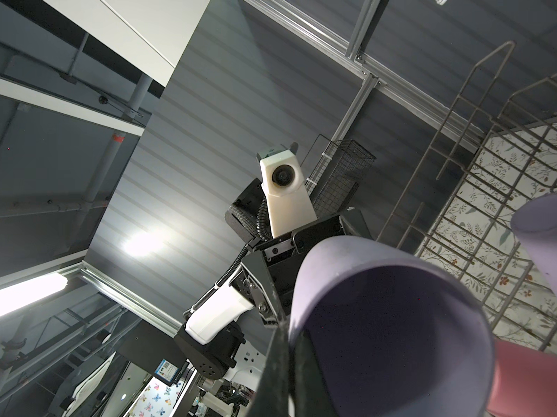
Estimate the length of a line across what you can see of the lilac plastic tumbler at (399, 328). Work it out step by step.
Actual size ~ 7.0 cm
Endpoints: (290, 328), (488, 328)
Apparent size = 488 - 290 = 198 px
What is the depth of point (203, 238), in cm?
80.3
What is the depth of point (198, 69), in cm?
75.7
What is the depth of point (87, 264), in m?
0.817
